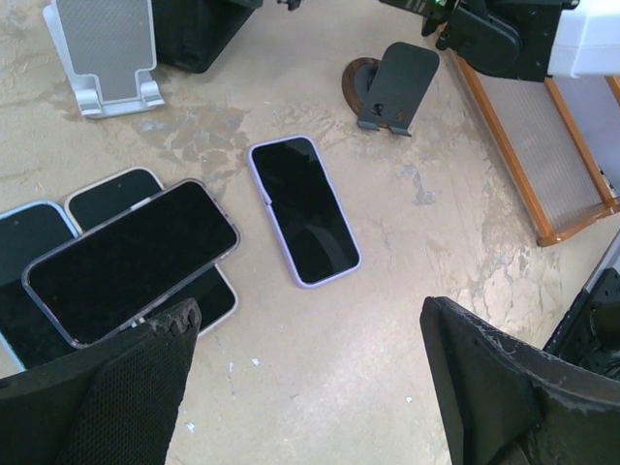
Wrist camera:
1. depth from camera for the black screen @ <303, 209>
~41.7 cm
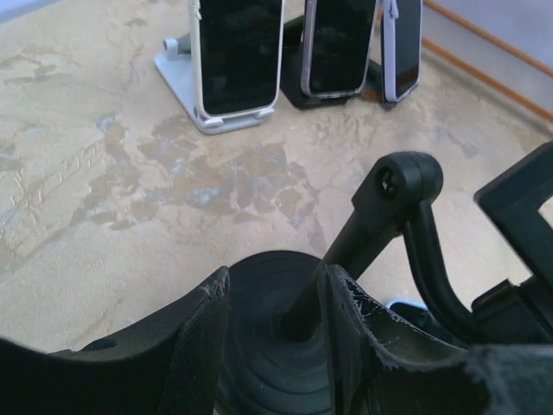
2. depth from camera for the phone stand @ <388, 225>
~12.1 cm
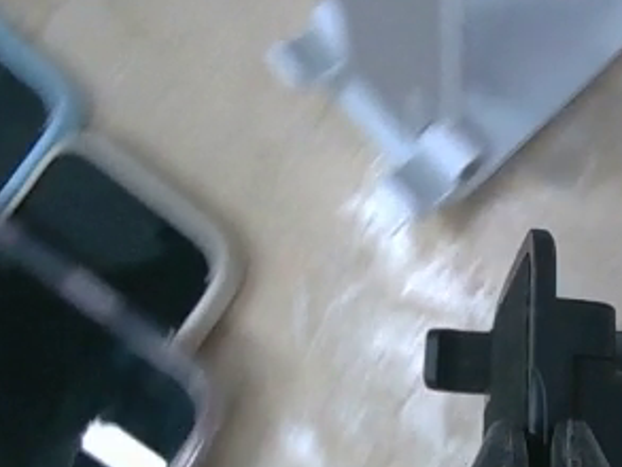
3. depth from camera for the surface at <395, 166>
~25.9 cm
